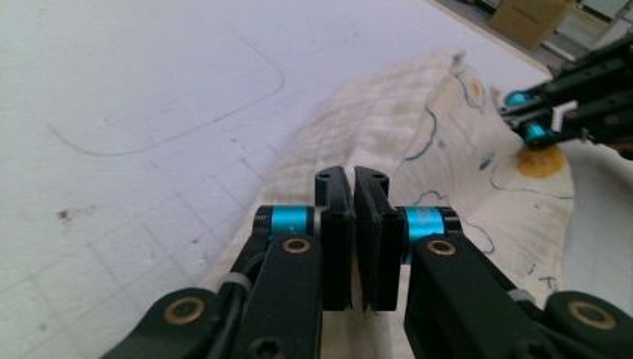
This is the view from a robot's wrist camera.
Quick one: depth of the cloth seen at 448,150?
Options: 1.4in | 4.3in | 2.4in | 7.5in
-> 7.5in
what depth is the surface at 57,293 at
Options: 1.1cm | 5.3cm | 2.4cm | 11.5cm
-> 11.5cm
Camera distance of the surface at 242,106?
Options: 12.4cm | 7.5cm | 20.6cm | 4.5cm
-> 20.6cm
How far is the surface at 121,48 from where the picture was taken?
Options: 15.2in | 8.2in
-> 8.2in
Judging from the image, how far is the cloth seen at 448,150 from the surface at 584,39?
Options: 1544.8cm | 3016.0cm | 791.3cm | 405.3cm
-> 405.3cm
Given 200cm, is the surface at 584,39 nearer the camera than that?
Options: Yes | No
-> No
